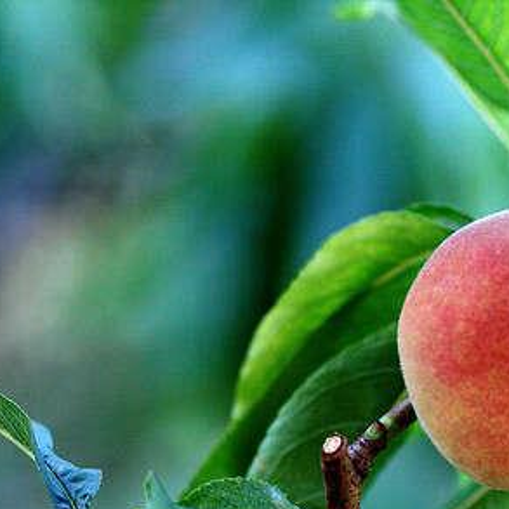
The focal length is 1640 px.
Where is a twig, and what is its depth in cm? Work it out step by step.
Pixel: (381, 435)
Edge pixels: (353, 466), (410, 402)
Size in pixels = √((410 − 353)² + (466 − 402)²) = 86 px
Actual size ≈ 1.8 cm
Depth = focal length × actual size ÷ size in pixels = 1640 × 1.8 ÷ 86 = 34.3 cm
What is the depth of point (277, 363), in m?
0.416
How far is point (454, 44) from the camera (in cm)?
41.2
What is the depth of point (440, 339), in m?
0.329
